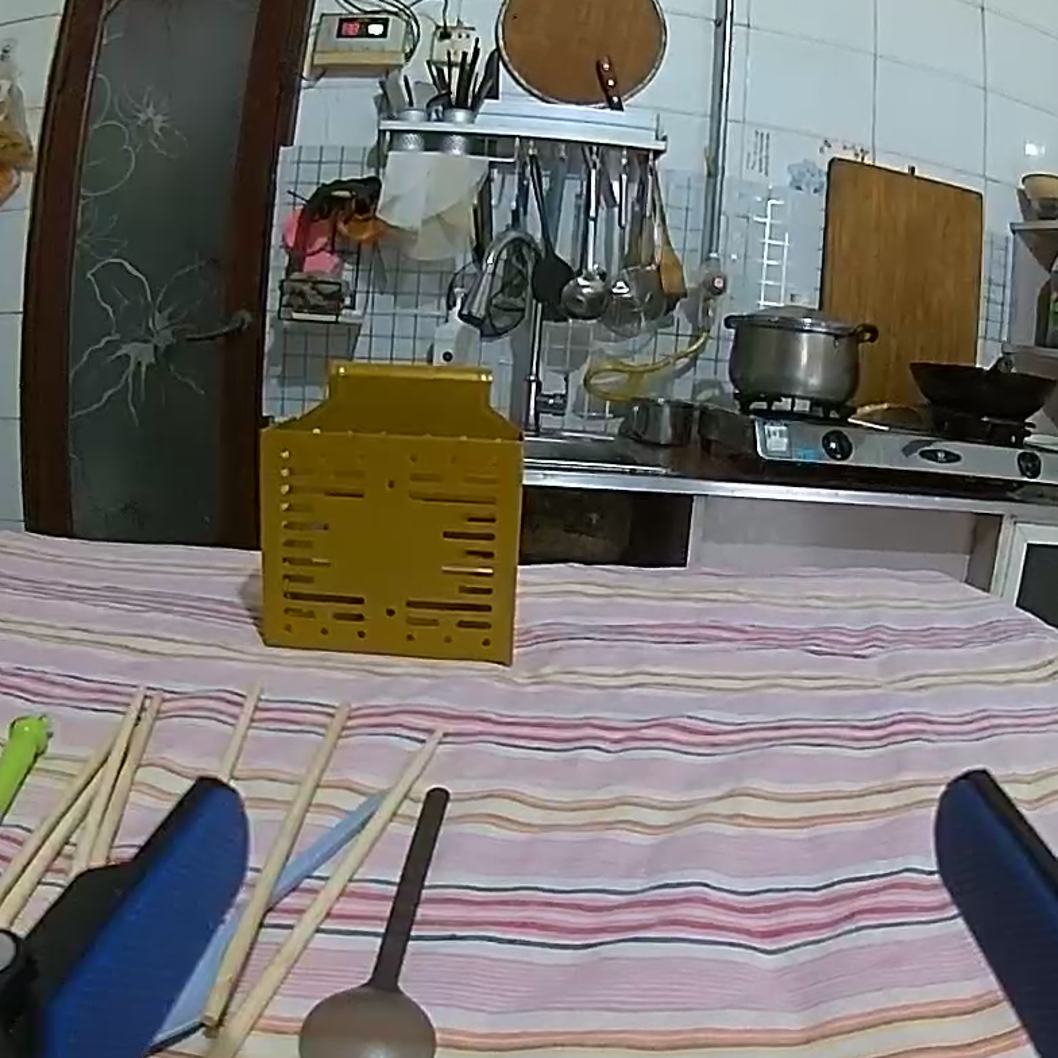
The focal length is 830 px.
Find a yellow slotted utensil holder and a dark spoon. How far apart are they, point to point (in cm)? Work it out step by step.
Yellow slotted utensil holder: at (390, 533), depth ≈ 46.5 cm
Dark spoon: at (390, 972), depth ≈ 21.8 cm
Difference across the image ≈ 14.1 cm
Depth difference = 46.5 − 21.8 = 24.7 cm
Total distance = √(difference across the image² + depth difference²) = √(14.1² + 24.7²) = 28.4 cm
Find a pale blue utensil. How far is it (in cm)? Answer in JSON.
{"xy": [296, 869], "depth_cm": 26.1}
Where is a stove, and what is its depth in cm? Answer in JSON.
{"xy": [904, 451], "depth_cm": 137.7}
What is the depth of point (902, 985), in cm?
21.8
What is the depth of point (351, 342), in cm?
169.1
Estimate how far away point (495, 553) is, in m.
0.474
